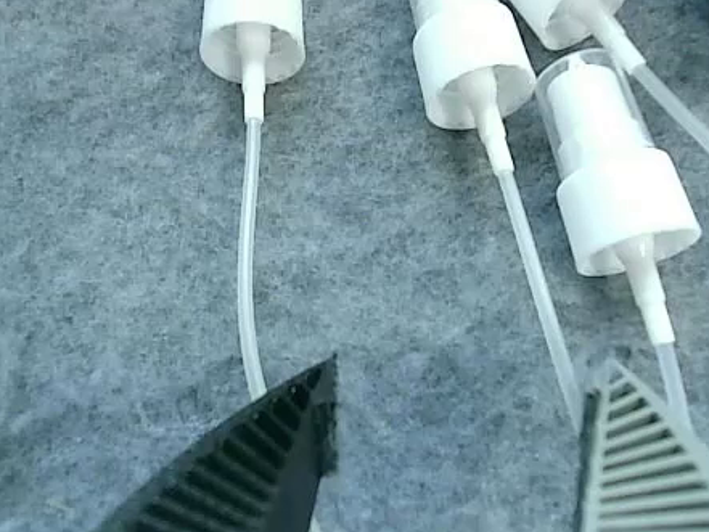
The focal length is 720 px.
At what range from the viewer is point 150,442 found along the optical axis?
15.2 cm

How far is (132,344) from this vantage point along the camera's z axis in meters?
0.16

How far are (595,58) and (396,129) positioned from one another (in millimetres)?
45

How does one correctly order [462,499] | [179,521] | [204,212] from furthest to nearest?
[204,212], [462,499], [179,521]

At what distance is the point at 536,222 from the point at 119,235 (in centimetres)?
9.4

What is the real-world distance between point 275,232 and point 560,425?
2.87 inches

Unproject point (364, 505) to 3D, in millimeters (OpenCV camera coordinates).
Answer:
(2, 47, 143)

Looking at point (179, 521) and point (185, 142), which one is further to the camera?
point (185, 142)

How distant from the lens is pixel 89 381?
6.21 inches

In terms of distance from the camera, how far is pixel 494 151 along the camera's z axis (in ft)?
0.50

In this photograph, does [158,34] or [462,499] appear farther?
[158,34]

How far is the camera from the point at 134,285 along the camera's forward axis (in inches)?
6.45

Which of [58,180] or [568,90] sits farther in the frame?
[58,180]

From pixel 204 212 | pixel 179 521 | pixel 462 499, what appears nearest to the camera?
pixel 179 521

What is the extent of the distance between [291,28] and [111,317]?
7.6cm

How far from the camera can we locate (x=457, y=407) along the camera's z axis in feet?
0.48

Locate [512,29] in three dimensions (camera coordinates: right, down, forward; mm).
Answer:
(33, -50, 154)

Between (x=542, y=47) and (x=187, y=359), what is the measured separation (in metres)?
0.11

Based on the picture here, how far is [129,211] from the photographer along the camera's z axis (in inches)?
6.70

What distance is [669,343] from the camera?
141mm

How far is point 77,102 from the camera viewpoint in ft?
0.60

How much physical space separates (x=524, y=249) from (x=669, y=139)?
0.04 metres

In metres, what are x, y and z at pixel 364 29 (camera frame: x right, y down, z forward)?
(0.002, -0.057, 0.178)
